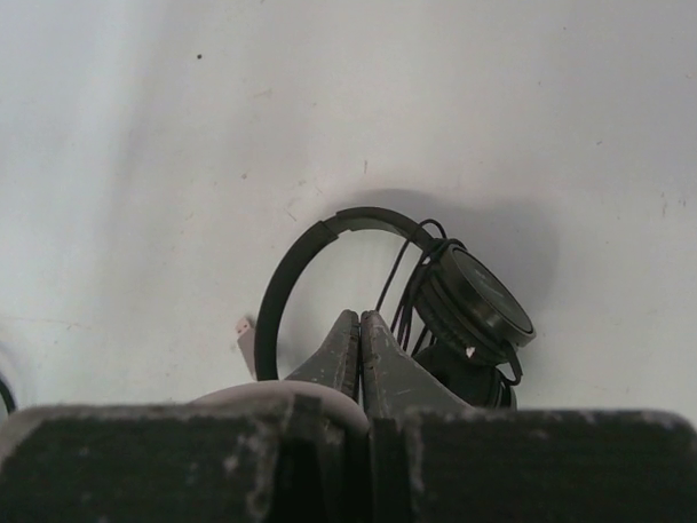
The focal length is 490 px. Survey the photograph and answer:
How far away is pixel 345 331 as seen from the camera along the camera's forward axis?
0.121 m

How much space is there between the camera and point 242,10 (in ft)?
1.428

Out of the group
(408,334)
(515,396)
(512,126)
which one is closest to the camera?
(515,396)

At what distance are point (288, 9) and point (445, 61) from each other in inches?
6.05

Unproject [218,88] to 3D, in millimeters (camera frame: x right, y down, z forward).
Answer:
(-113, -150, 428)

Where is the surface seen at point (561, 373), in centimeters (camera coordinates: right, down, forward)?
(12.2, 6.4, 27.9)

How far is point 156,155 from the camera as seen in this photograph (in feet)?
1.449

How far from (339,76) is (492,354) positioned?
0.810 feet

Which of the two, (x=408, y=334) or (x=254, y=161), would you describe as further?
(x=254, y=161)

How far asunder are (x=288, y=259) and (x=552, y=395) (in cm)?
18.6

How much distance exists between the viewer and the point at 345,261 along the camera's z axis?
0.347 m

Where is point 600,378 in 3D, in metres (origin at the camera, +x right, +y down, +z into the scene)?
(0.141, 0.065, 0.270)

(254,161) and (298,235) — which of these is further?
(254,161)

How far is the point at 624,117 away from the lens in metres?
0.291

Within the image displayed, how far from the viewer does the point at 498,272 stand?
0.996 ft

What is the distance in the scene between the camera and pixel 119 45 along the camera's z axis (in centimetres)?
49.3

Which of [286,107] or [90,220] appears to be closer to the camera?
[286,107]

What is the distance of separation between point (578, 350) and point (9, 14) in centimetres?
70.1

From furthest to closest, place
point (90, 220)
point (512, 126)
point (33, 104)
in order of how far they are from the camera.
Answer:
point (33, 104) → point (90, 220) → point (512, 126)

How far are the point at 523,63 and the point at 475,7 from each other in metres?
0.059

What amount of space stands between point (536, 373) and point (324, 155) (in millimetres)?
212

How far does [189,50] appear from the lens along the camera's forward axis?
17.78 inches

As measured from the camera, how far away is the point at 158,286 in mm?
411
